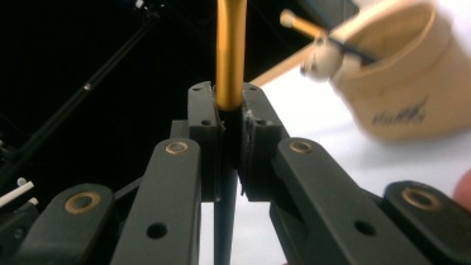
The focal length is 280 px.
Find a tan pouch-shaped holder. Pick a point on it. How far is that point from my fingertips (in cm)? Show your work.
Where the fingertips would meet: at (225, 130), depth ≈ 11.2 cm
Tan pouch-shaped holder: at (405, 94), depth ≈ 17.6 cm
Ahead = object depth - fingertip depth = 17.6 - 11.2 = 6.4 cm
Right of the fingertips ≈ 12.2 cm
Down from the fingertips ≈ -1.9 cm
Straight-line distance = √(ahead² + right² + down²) = √(6.4² + 12.2² + (-1.9)²) = 13.9 cm
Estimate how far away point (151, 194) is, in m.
0.058
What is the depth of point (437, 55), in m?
0.163
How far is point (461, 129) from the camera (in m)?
0.181
